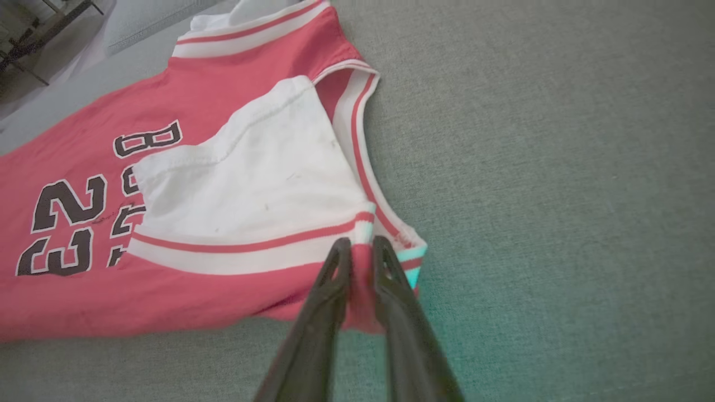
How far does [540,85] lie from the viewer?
0.521 feet

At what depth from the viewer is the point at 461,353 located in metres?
0.129

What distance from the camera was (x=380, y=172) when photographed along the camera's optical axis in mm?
164

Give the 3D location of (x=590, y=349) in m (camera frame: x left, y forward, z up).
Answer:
(-0.102, 0.116, -0.055)

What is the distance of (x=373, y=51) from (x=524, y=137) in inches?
4.86

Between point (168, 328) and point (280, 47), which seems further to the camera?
point (280, 47)

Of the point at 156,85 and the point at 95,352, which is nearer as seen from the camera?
the point at 95,352

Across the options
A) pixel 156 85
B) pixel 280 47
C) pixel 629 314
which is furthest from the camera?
pixel 156 85

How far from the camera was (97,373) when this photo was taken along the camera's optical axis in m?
0.176

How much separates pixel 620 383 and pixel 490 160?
0.117 metres

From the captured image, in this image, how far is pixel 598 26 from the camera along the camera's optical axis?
0.165 metres

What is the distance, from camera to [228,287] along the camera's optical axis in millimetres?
132

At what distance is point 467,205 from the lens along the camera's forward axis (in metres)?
0.146

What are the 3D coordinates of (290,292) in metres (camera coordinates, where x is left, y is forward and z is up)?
(0.030, 0.121, -0.031)

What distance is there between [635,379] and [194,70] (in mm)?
342

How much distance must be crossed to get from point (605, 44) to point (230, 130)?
9.36 inches

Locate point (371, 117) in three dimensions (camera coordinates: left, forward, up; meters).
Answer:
(-0.009, 0.179, 0.069)

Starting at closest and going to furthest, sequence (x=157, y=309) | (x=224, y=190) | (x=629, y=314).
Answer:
(x=629, y=314)
(x=157, y=309)
(x=224, y=190)

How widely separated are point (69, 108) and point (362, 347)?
0.434m

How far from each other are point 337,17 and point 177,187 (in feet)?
0.550

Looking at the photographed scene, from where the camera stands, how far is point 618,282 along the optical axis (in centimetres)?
12.0

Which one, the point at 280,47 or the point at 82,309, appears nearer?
the point at 82,309

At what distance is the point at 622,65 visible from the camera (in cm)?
15.2
